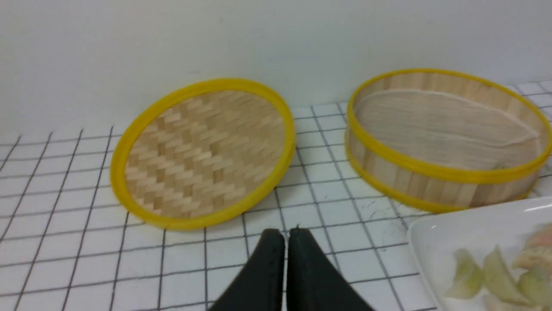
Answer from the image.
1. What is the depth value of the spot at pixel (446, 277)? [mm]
399 millimeters
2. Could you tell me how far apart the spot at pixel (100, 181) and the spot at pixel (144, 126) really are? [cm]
10.2 centimeters
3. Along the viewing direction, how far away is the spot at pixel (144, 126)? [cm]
58.2 centimeters
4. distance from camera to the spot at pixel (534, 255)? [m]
0.396 meters
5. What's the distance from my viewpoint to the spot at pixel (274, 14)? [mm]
561 millimeters
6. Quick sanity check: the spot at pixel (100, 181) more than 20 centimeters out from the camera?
Yes
